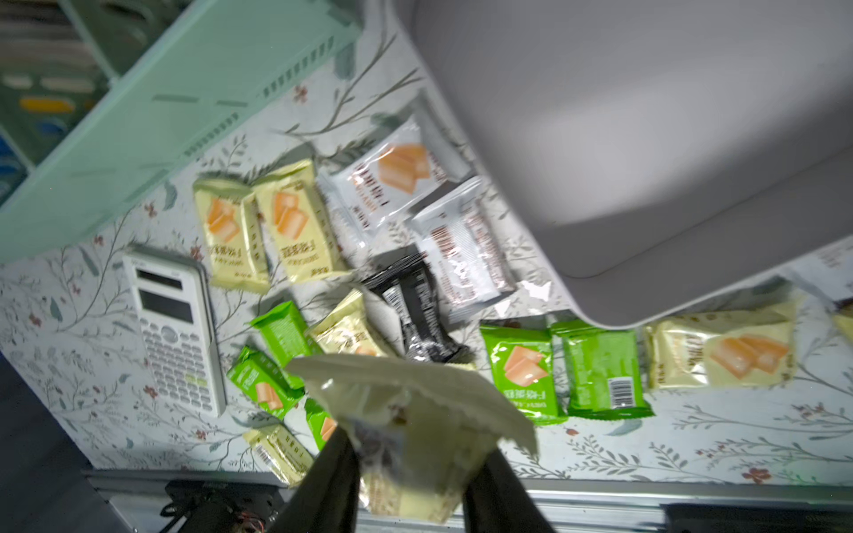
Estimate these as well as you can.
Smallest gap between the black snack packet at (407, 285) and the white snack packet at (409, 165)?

24 millimetres

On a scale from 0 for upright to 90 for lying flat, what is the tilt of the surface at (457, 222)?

84°

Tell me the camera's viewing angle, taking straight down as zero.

27°

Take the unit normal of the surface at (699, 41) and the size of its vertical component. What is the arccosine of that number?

0°

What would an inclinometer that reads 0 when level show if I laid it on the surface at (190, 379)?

1°

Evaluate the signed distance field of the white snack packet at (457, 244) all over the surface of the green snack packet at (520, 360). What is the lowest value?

21 millimetres

